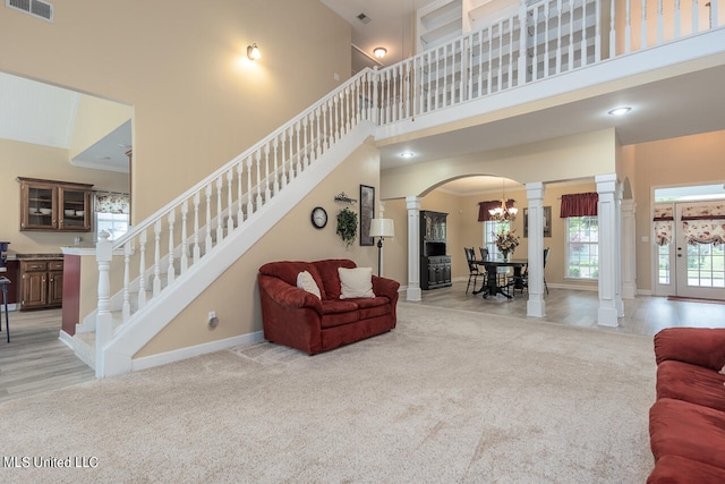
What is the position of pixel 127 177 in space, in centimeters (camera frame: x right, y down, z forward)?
(-470, -129, 695)

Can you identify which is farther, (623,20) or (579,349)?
(623,20)

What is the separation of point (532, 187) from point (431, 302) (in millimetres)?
2721

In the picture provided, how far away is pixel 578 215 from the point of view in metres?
8.50

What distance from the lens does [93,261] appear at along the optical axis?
12.0ft

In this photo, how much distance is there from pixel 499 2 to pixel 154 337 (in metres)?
6.76

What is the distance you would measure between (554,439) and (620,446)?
1.06 feet

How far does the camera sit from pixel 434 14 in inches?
250

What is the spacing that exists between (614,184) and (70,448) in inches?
230

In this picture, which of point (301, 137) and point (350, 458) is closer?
point (350, 458)

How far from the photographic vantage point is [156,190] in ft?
12.9

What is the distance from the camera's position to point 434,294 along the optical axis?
7.73 m

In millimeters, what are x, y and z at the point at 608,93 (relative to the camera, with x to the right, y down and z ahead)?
(2561, -1542, 3613)

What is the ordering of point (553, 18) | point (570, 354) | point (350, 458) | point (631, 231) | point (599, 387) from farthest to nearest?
point (631, 231) → point (553, 18) → point (570, 354) → point (599, 387) → point (350, 458)

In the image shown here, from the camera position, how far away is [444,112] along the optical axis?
4824 millimetres

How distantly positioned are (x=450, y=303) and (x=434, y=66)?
4318 millimetres

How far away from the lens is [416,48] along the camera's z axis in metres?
6.44

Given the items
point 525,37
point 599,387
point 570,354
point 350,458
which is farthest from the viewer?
point 525,37

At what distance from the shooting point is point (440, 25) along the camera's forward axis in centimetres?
637

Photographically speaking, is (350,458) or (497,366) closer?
(350,458)

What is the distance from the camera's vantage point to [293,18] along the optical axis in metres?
5.53

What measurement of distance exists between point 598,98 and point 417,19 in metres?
3.99

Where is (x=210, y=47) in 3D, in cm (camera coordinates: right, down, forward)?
(-194, -248, 443)
